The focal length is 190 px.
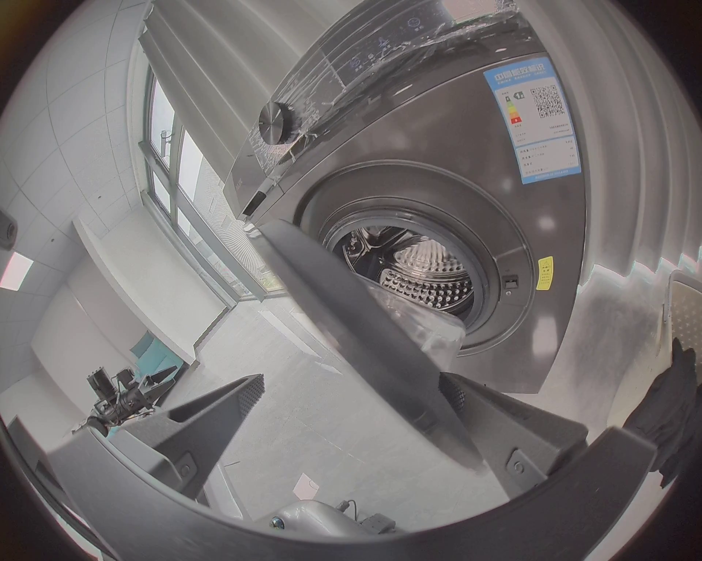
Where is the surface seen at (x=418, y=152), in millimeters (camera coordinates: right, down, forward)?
(69, -131, 166)

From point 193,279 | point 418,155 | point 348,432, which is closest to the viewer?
point 418,155

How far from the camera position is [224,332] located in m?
2.531

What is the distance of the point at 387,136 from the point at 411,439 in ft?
2.451

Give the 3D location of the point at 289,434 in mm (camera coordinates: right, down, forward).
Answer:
(-292, 725, 713)

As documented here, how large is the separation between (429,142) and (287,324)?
5.453ft

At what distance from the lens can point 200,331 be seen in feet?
9.437

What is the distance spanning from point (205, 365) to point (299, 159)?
2.920 metres

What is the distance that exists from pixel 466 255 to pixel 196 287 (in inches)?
163.93

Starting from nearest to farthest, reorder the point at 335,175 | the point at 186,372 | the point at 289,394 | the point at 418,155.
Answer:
the point at 418,155, the point at 335,175, the point at 289,394, the point at 186,372

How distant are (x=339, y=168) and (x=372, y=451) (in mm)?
782

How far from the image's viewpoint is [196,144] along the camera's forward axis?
0.751 m

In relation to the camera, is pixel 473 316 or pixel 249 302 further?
pixel 249 302

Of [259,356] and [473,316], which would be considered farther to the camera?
[259,356]

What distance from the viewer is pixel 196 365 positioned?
2.170 meters

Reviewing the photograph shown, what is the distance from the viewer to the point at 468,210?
18.6 cm

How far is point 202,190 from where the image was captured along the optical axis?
5.195ft

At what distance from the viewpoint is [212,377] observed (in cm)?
165.1

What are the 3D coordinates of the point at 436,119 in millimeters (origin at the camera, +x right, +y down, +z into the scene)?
(79, -149, 134)

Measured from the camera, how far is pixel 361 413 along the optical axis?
64.8 cm

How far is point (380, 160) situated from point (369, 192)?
0.048m

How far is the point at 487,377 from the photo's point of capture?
39.5 centimetres

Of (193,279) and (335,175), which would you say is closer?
(335,175)
